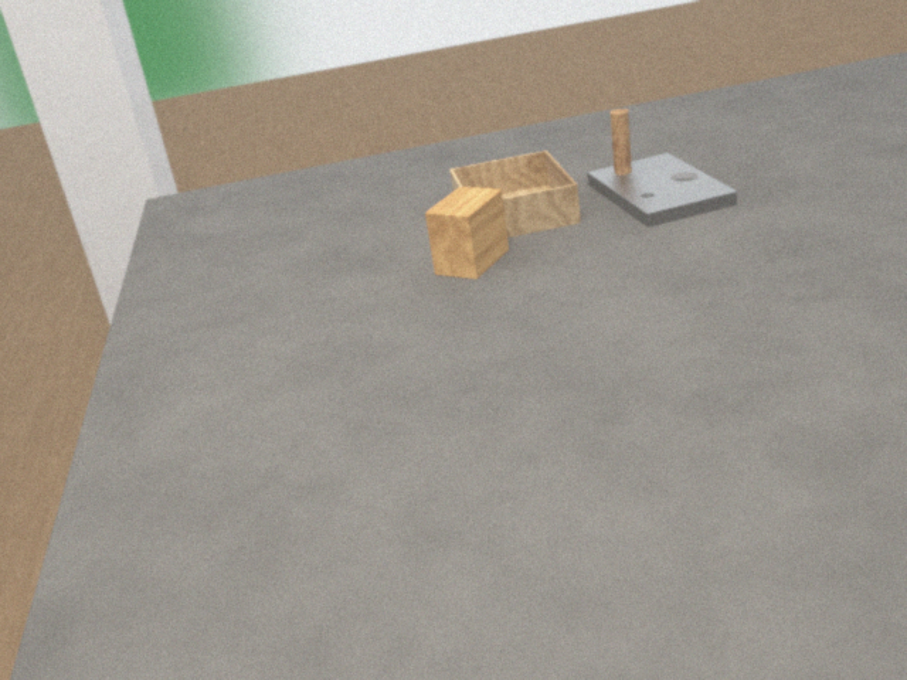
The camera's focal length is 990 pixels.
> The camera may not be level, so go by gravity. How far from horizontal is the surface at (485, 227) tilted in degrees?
90
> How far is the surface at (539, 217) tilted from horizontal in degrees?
90
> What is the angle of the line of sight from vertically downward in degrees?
62
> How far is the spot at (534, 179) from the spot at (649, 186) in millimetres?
98
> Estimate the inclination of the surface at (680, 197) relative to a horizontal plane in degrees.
2
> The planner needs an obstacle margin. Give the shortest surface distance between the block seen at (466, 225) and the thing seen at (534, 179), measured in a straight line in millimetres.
6
